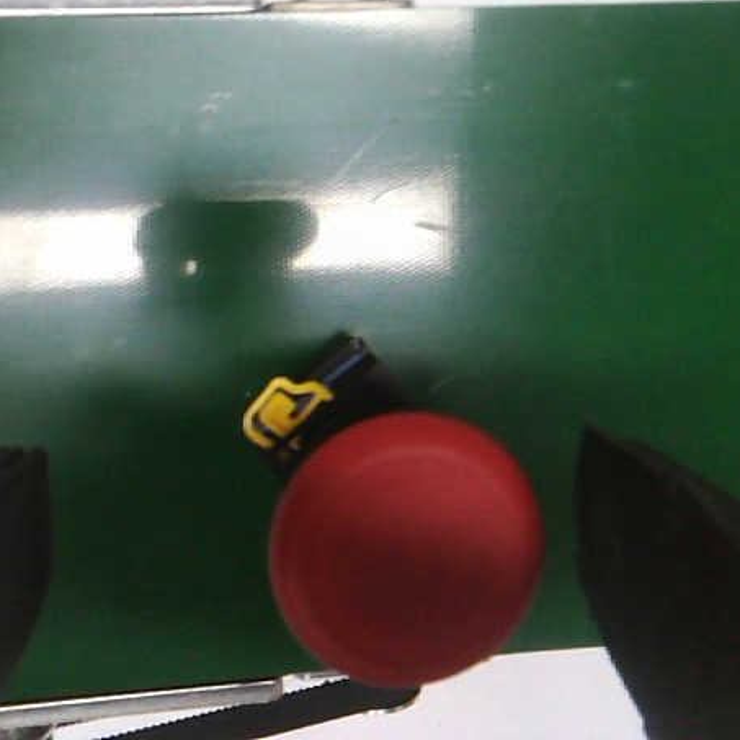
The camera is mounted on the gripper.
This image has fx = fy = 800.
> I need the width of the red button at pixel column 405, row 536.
I'd put it at 4.5 centimetres.
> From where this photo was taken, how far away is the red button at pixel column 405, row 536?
Somewhere near 12.9 centimetres.
